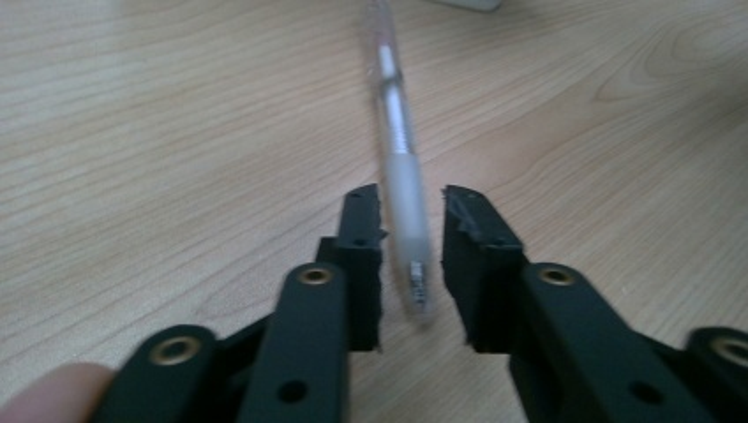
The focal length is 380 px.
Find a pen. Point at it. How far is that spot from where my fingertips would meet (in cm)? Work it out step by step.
Where the fingertips would meet: at (408, 218), depth ~ 11.2 cm
Pen: at (406, 201), depth ~ 11.9 cm
Forward = object depth - fingertip depth = 11.9 - 11.2 = 0.7 cm
Right of the fingertips ~ 0.0 cm
Down from the fingertips ~ -0.5 cm
Total distance = sqrt(forward**2 + right**2 + down**2) = sqrt(0.7**2 + 0.0**2 + (-0.5)**2) = 0.9 cm
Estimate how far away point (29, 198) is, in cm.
10.9
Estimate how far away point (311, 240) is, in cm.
11.9
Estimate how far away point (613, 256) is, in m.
0.137
